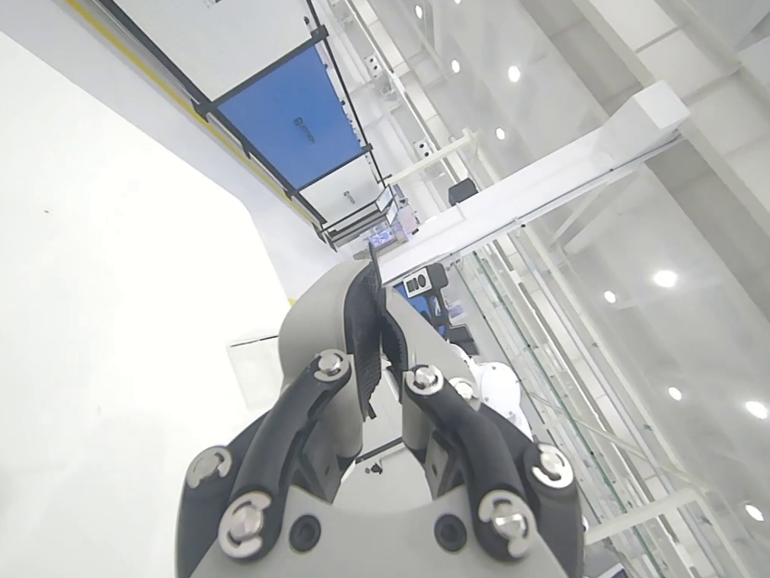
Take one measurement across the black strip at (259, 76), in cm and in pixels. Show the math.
True size ≈ 85.7 cm
Opposite edges: (219, 105), (326, 29)
Apparent size = √((326 − 219)² + (105 − 29)²) = 131 px
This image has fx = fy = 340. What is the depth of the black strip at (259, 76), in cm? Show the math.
Depth = focal length × true size ÷ apparent size = 340 × 85.7 ÷ 131 = 222.4 cm
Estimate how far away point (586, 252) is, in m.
4.66
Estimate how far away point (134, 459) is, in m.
0.26
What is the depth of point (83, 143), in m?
0.37
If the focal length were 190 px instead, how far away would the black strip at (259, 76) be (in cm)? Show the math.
Depth = focal length × true size ÷ apparent size = 190 × 85.7 ÷ 131 = 124.3 cm
